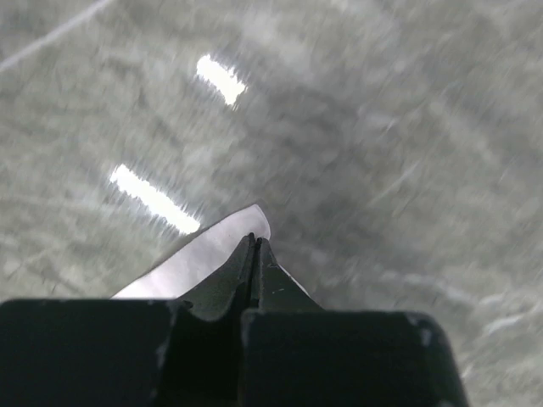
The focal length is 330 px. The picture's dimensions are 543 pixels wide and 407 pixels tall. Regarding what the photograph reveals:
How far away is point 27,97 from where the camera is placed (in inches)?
5.38

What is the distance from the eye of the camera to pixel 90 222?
15.2 cm

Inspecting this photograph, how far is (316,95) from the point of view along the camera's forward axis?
0.448 ft

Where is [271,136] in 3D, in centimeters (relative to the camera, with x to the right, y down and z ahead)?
(0.0, -3.0, 14.1)

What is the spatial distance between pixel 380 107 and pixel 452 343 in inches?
4.99

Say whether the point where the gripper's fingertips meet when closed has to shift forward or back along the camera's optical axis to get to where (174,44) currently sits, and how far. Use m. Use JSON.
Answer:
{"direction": "back", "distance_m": 0.018}

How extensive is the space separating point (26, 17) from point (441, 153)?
6.98 inches

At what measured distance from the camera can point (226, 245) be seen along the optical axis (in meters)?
0.15

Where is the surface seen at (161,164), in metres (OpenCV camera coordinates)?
(-0.047, -0.018, 0.144)

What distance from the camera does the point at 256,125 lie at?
140mm

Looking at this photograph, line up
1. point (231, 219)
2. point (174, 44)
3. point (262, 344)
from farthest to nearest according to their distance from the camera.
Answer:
point (231, 219)
point (174, 44)
point (262, 344)

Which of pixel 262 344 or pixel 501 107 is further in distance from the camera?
pixel 501 107

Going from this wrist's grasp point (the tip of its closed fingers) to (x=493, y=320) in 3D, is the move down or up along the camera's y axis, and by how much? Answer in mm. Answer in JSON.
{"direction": "down", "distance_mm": 40}

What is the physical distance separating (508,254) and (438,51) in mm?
100

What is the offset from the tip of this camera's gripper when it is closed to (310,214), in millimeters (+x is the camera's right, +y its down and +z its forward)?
(24, -14, 1)

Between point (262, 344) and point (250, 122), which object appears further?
point (250, 122)

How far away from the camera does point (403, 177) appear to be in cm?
14.6

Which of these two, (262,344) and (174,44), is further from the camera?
(174,44)

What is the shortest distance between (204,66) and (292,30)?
0.04 m

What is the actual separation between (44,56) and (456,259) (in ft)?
0.66

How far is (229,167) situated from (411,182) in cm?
8.1

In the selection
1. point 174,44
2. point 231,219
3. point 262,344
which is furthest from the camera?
point 231,219

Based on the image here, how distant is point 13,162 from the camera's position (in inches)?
5.67

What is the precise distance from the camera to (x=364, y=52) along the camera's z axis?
0.13 metres

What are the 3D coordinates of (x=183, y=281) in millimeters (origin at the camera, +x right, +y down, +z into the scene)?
(-42, 36, 159)

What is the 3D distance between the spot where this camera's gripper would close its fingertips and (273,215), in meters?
0.01

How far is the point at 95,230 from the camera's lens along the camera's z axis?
0.501 ft
